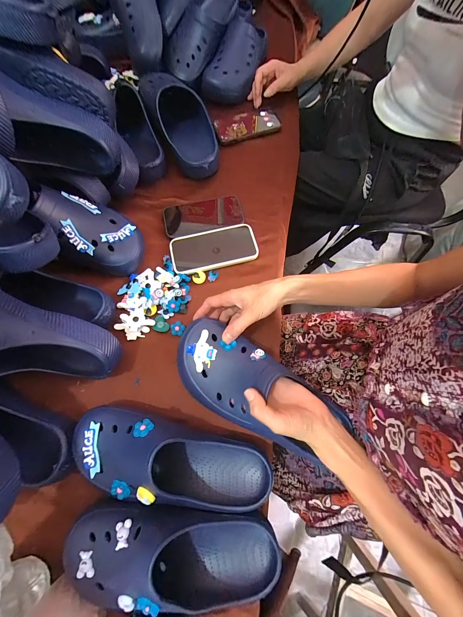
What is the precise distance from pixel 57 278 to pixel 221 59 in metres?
0.651

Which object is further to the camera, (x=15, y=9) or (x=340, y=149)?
(x=340, y=149)

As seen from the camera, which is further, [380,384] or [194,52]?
[194,52]

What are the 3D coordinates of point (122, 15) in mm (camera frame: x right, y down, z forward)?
(-263, -705, 599)

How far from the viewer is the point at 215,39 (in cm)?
62.4

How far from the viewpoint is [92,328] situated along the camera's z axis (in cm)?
36.8

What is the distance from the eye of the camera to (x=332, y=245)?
2.939ft

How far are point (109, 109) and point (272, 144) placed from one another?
15.08 inches

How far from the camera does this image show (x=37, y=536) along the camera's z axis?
345 millimetres

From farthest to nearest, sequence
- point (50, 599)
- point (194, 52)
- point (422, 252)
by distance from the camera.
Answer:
point (422, 252) → point (194, 52) → point (50, 599)

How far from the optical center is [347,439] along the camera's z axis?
0.309m

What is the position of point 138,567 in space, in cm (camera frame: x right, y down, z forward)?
(-10.2, 28.3, 27.2)

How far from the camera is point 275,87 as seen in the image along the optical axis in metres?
0.634

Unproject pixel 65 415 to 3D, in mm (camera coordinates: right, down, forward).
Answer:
(-269, 174, 404)

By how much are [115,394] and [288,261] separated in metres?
1.016

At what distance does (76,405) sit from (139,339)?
5.59 inches

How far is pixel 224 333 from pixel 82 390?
265mm

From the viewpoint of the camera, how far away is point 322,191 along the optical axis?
72.6cm

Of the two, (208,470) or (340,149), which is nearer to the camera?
(208,470)

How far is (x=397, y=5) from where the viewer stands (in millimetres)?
576

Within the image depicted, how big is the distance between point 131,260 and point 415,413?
0.468m

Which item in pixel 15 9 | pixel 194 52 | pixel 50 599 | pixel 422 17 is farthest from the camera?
pixel 194 52

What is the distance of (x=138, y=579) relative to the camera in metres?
0.269
